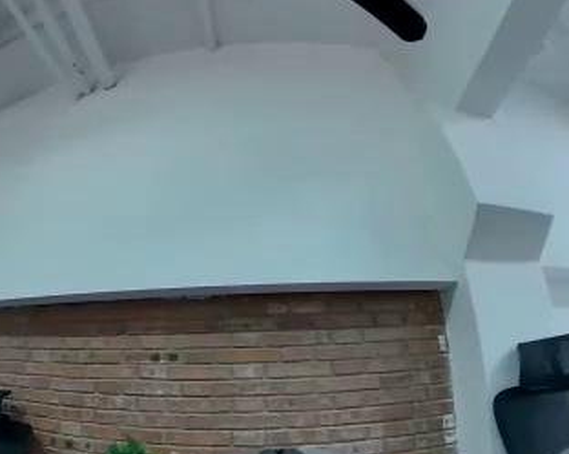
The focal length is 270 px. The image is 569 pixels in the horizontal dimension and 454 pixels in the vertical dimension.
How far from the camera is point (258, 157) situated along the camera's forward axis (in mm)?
1174

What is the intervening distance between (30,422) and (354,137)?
6.128ft

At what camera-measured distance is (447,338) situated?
91.3cm

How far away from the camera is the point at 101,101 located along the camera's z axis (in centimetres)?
146.5

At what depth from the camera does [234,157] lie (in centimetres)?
117.2

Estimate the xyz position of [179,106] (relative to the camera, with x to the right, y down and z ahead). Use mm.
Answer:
(-521, -640, 1379)

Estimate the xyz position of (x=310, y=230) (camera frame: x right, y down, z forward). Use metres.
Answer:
(0.094, 0.011, 0.990)

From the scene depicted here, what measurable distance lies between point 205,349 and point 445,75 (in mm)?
1527

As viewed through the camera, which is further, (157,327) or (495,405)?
(157,327)

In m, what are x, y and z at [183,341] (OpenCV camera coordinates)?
(-0.368, 0.402, 0.885)

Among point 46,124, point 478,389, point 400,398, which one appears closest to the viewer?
point 478,389

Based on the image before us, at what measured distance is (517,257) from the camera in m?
0.899

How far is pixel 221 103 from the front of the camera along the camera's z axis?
1.384m

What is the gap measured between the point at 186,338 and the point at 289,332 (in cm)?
37.6

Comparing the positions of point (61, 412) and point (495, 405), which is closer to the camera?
point (495, 405)

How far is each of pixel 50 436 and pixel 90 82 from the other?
1951 mm

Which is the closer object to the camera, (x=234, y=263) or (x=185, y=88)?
(x=234, y=263)

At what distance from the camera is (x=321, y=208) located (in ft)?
3.421

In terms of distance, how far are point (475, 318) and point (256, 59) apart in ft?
5.714

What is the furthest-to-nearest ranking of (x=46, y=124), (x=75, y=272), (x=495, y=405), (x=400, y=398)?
(x=46, y=124) > (x=75, y=272) > (x=400, y=398) > (x=495, y=405)

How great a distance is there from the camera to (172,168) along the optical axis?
1141mm

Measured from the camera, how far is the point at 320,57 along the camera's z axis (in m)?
1.667

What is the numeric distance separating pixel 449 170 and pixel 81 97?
2.044 metres
